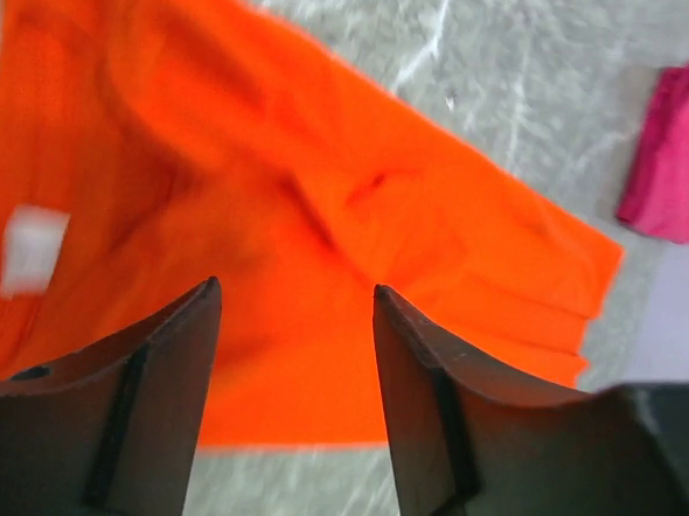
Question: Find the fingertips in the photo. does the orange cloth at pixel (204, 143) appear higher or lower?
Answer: The orange cloth at pixel (204, 143) is higher in the photo.

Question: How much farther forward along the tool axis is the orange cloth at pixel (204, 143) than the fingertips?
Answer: Something like 7.5 centimeters.

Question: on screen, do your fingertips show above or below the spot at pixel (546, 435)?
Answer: In the photo, the fingertips are above the spot at pixel (546, 435).

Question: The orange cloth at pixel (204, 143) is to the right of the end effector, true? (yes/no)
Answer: No.

